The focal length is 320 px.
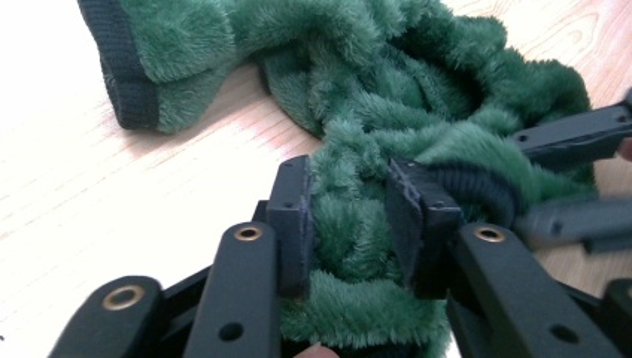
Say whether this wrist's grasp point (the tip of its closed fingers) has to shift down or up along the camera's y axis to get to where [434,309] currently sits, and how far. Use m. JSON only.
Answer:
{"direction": "down", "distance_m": 0.026}

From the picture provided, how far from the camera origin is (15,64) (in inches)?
4.62

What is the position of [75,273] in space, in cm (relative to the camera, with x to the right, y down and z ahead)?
(-6.9, 2.7, 9.2)

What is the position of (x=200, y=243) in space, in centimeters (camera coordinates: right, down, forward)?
(-3.8, 2.1, 10.5)

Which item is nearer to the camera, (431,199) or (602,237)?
(431,199)

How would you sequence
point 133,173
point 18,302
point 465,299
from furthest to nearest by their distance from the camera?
1. point 133,173
2. point 18,302
3. point 465,299

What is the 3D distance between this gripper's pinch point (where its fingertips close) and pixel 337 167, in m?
0.015

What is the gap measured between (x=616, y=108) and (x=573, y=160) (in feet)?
0.079

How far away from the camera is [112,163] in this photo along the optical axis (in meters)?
0.110

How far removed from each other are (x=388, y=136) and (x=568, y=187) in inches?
2.79

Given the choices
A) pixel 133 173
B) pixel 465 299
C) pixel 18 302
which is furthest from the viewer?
pixel 133 173

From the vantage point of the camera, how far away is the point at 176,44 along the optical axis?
10.4 centimetres

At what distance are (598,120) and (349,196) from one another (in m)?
0.096

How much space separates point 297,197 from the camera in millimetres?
75

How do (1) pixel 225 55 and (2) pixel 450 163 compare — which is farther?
(1) pixel 225 55

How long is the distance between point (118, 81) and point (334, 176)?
75 mm

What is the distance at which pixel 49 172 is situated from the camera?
0.103 m

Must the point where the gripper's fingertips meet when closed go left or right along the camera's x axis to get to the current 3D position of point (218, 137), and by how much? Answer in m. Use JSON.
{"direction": "left", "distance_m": 0.048}

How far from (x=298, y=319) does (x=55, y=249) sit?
7.4 cm

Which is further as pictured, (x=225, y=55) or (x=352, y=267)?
(x=225, y=55)

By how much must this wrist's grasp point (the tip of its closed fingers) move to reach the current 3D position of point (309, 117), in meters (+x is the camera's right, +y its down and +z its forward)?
(-0.012, -0.033, 0.021)

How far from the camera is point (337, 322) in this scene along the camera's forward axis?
0.080m

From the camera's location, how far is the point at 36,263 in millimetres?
91

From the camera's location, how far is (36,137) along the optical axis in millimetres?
107

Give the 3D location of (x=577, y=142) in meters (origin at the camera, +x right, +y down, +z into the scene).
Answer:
(0.092, -0.013, 0.113)

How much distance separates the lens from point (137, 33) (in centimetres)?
10.0

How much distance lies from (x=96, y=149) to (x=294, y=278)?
0.285 feet
